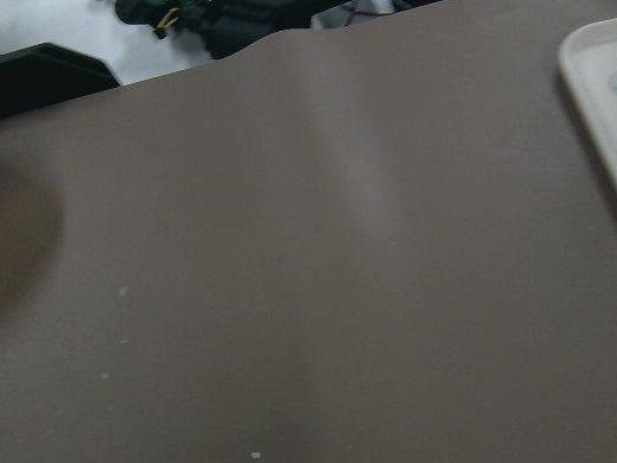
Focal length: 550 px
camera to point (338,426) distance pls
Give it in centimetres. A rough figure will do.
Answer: 32 cm
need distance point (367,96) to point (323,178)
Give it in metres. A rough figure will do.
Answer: 0.08 m
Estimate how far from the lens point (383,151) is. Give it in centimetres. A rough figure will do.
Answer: 41 cm
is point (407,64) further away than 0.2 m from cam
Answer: yes
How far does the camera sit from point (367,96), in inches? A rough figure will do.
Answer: 17 in
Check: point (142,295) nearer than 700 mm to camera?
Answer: yes
